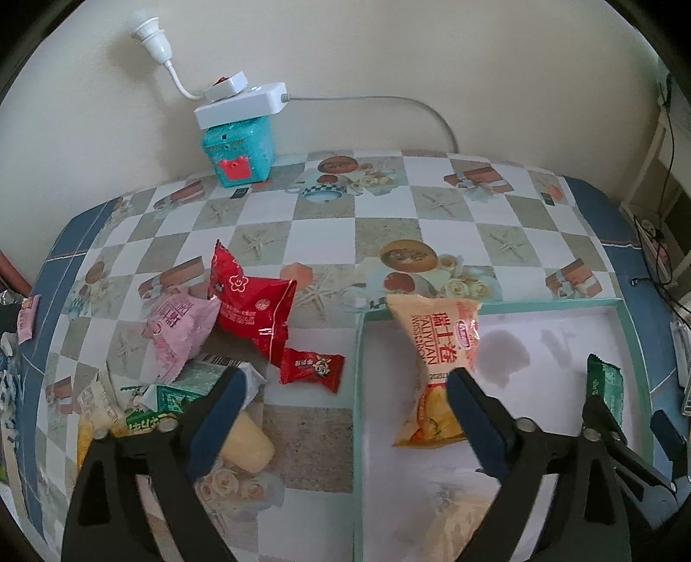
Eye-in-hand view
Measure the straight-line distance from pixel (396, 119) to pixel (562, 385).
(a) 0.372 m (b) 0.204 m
a
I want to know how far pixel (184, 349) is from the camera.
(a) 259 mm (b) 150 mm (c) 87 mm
b
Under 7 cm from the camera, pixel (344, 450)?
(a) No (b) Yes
a
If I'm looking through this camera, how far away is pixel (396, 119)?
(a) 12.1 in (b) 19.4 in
a
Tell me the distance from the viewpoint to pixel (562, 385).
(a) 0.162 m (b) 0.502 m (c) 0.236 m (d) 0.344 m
a
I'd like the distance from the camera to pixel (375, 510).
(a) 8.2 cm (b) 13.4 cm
b
